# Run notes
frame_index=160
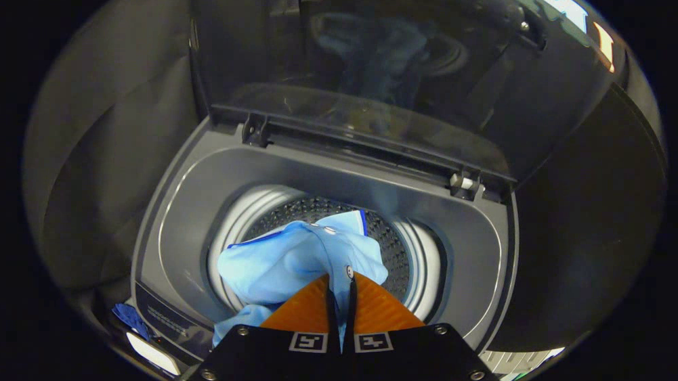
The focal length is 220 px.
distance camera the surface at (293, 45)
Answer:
138 millimeters
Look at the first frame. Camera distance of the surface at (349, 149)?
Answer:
208 millimeters
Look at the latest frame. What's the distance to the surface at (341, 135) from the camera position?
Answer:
201 millimeters
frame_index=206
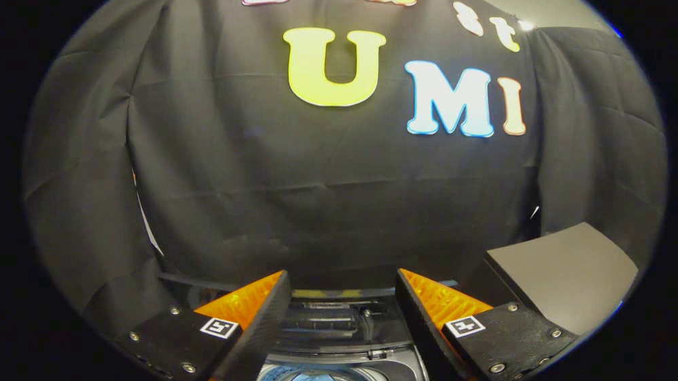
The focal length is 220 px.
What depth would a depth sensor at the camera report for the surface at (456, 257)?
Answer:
847 millimeters
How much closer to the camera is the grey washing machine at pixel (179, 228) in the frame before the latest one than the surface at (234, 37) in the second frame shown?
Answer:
272 millimeters
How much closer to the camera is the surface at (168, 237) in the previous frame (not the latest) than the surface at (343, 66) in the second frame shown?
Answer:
415 millimeters
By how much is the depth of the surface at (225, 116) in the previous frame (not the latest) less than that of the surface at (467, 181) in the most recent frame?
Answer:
540 millimeters
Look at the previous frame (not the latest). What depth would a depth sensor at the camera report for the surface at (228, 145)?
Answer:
203 millimeters
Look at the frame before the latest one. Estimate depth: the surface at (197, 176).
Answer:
194 millimeters
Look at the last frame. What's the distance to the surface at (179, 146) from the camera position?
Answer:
512 millimeters
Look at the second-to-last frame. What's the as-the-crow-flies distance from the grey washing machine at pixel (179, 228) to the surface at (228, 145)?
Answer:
111 millimeters
